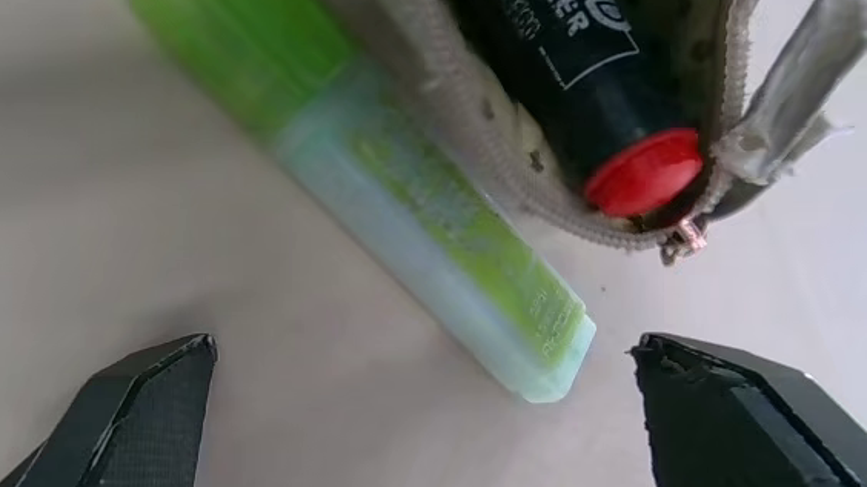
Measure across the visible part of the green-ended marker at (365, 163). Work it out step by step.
Physical size ≈ 2.4 cm
Edge pixels: (322, 201), (414, 122)
Size in pixels = √((414 − 322)² + (201 − 122)²) = 121 px
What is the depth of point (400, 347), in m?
0.124
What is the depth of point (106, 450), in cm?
6.5
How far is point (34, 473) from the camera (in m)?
0.062
